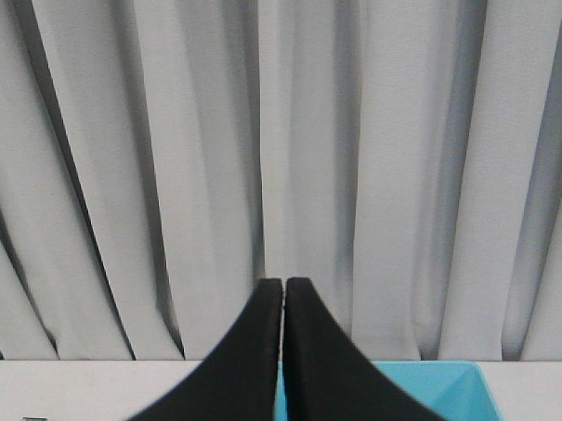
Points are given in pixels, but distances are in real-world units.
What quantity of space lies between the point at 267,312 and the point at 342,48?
0.432 metres

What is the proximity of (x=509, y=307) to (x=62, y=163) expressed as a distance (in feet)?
1.975

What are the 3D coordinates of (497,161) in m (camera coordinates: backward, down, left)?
(-0.499, -0.053, -0.235)

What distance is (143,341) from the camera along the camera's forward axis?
68.0 centimetres

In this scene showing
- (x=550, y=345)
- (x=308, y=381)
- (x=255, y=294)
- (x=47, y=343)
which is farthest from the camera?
(x=47, y=343)

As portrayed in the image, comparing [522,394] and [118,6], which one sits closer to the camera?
[118,6]

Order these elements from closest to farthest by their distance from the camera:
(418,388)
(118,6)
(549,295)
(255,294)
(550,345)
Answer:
(255,294), (118,6), (418,388), (549,295), (550,345)

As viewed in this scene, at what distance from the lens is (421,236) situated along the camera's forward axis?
55.8 cm

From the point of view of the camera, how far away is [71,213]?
58.0 cm

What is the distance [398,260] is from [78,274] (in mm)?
419

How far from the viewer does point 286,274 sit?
1.923ft

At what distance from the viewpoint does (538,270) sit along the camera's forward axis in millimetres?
593

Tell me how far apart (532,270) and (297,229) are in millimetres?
308

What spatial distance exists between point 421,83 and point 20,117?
0.436 metres

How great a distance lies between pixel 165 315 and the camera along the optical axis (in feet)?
2.165

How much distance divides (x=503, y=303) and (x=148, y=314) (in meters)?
0.471

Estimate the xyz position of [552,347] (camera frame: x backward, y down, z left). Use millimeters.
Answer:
(-629, 186, -368)

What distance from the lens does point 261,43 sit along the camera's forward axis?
45.2cm

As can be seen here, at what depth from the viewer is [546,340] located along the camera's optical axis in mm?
624

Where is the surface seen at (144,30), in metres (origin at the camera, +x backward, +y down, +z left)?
(-0.453, -0.179, 0.135)

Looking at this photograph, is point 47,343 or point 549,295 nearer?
point 549,295

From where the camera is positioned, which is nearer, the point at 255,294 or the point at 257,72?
the point at 255,294

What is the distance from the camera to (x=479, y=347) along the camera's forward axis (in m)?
0.634
